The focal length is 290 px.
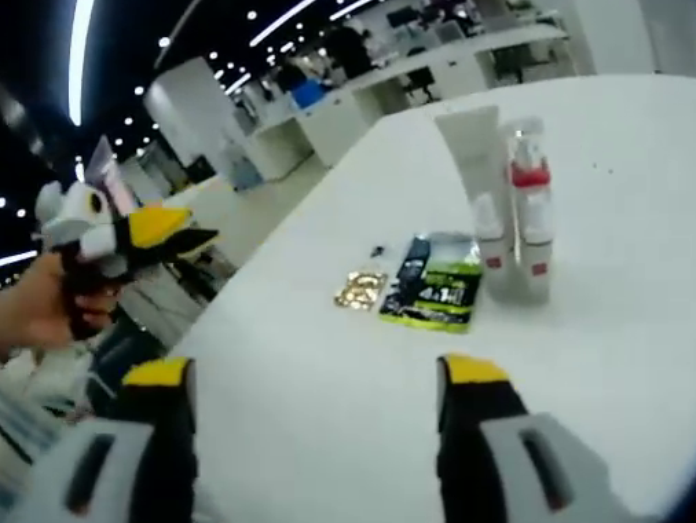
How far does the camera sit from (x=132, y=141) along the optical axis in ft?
13.50

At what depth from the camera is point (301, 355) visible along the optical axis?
361 mm

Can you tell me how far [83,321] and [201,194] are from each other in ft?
6.08

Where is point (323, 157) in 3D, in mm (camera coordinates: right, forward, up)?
(-249, 2984, 1124)

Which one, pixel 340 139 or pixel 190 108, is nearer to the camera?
pixel 340 139

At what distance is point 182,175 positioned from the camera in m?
4.69

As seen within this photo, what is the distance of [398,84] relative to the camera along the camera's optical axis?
277.6 centimetres

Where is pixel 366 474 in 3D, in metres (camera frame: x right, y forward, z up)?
(0.023, 0.215, -0.198)

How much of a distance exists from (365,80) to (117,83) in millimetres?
3547

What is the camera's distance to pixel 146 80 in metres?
3.08

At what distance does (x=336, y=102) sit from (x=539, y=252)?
2672 mm

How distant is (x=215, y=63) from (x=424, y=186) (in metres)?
5.49

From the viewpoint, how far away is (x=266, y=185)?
381.2 cm

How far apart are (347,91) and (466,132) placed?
2.54 meters

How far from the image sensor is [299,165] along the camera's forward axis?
3.73 metres

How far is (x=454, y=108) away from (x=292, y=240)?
65.1 cm

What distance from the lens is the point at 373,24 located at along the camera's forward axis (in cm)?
419.2

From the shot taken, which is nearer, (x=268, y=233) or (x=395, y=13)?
(x=268, y=233)

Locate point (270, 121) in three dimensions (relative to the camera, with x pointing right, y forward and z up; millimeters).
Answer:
(-912, 3086, 1672)

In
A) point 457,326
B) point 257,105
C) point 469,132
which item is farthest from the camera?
point 257,105

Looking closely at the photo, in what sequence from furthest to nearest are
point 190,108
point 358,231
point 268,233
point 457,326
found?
point 190,108 > point 268,233 > point 358,231 > point 457,326

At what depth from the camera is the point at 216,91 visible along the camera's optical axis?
3751mm

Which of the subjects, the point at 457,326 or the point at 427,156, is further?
the point at 427,156
